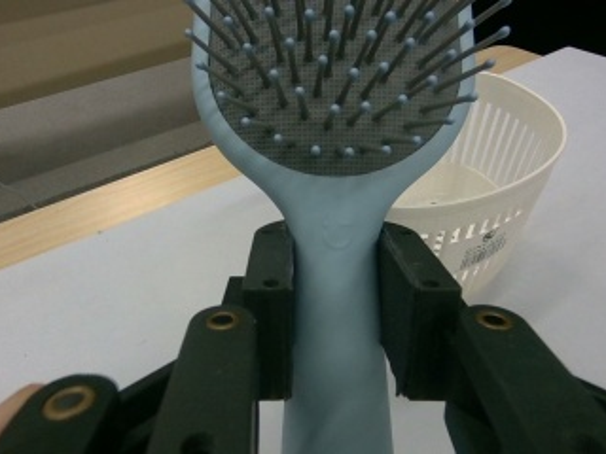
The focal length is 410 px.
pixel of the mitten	not in frame
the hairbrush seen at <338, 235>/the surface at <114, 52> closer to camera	hairbrush seen at <338, 235>
